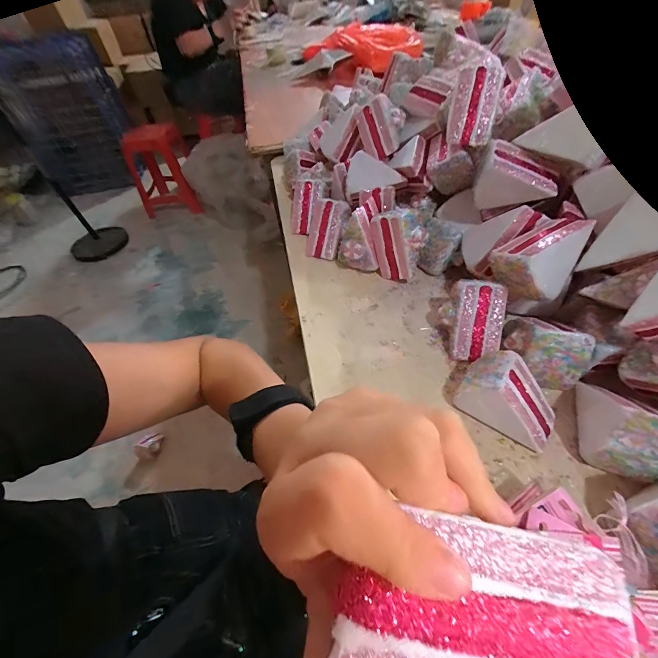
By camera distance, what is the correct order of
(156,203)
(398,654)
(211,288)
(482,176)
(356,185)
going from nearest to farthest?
(398,654)
(482,176)
(356,185)
(211,288)
(156,203)

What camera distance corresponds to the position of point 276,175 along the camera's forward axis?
688 mm

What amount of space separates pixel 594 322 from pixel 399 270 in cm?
21.7

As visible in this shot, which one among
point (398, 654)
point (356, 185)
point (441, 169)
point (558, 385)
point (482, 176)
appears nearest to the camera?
point (398, 654)

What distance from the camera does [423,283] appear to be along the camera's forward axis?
43.9cm

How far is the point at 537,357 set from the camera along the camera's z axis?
30.8cm

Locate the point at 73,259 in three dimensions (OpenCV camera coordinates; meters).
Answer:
(-1.639, -0.449, 2.023)

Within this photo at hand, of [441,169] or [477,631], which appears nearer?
[477,631]

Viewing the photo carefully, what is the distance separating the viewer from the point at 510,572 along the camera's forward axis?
0.289 ft

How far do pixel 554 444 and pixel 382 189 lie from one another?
0.361 m

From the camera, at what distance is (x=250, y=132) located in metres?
0.903

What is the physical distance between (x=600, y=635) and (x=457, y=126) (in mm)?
454

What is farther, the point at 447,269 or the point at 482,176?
the point at 447,269

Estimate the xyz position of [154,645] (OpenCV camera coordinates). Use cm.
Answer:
(-14.2, 25.7, 25.5)

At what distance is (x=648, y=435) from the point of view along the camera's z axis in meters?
0.242

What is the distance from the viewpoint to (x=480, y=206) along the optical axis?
399 mm

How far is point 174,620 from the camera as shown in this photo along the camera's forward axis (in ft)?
0.889

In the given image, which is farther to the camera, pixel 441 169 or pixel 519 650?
pixel 441 169

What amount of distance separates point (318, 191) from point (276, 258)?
128.5 cm

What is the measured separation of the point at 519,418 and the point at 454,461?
220 millimetres

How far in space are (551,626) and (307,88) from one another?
1.281 m

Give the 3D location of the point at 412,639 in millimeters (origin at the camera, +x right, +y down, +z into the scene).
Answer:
(21, 77, 78)

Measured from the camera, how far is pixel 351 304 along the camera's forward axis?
1.384 feet
